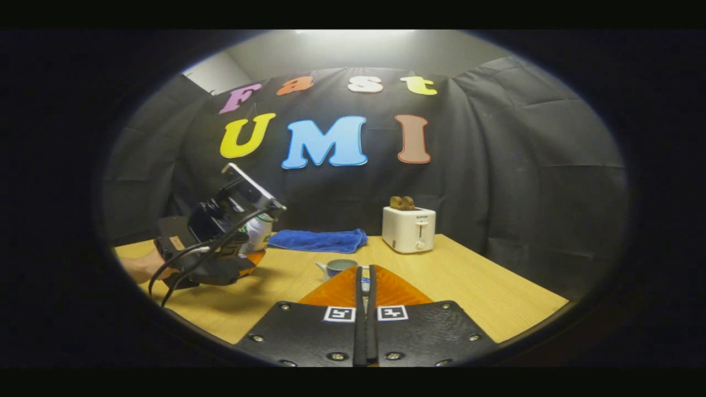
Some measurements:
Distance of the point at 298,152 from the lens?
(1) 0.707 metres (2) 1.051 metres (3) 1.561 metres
(1) 0.707 metres
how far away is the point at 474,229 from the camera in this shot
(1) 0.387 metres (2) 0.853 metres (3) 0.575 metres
(3) 0.575 metres
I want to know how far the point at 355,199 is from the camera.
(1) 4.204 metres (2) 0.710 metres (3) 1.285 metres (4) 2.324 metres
(2) 0.710 metres
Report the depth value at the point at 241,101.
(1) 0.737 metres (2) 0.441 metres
(1) 0.737 metres
